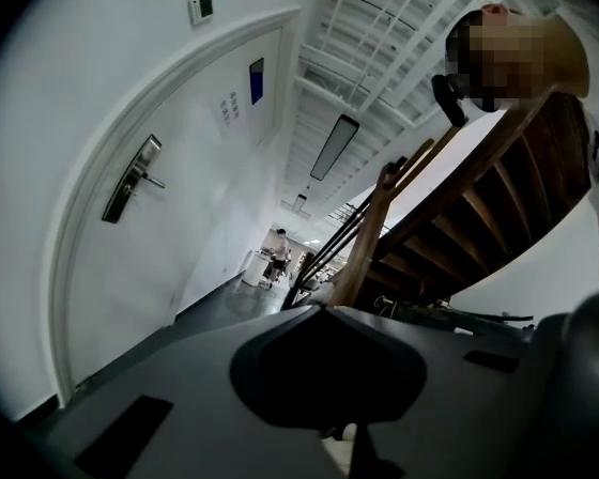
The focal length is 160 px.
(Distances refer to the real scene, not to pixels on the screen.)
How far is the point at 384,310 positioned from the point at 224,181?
182.1 centimetres

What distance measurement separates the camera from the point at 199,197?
2.983ft

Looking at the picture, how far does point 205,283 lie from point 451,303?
2943 mm

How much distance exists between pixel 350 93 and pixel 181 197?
4.638 ft

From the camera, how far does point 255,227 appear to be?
10.272 feet

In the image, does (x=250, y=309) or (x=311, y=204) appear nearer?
(x=250, y=309)

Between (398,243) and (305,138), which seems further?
(305,138)

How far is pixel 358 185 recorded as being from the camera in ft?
7.46

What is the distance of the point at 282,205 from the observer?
16.900ft

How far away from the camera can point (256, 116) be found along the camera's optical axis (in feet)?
3.10

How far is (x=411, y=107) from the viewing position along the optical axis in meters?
0.94

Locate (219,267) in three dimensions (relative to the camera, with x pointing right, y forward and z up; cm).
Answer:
(-106.6, 206.9, -38.2)

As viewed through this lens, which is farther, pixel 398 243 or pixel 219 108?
pixel 398 243

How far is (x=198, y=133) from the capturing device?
0.60 m

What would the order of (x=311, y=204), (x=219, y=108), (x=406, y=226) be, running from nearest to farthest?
(x=219, y=108), (x=406, y=226), (x=311, y=204)

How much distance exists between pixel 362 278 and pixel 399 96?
4.781ft

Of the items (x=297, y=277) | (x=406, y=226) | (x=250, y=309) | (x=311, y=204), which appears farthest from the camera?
(x=311, y=204)

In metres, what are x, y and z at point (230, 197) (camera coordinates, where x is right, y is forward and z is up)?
(-0.616, 1.364, 0.367)

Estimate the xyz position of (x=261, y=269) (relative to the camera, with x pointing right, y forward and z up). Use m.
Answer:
(-0.921, 3.869, -0.738)

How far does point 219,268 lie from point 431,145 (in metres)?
2.73

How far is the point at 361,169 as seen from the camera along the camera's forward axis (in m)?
2.07

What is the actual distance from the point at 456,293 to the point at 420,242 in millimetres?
1022

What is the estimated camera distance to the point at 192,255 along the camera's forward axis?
3.797ft
